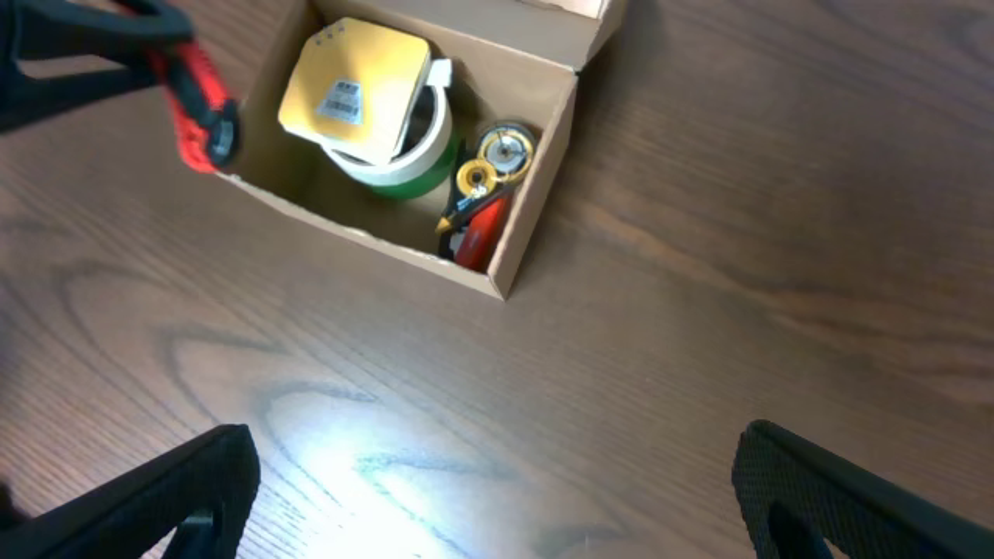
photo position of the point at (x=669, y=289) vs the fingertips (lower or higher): higher
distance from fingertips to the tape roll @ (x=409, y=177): 27.1 centimeters
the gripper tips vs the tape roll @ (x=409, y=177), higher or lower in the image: lower
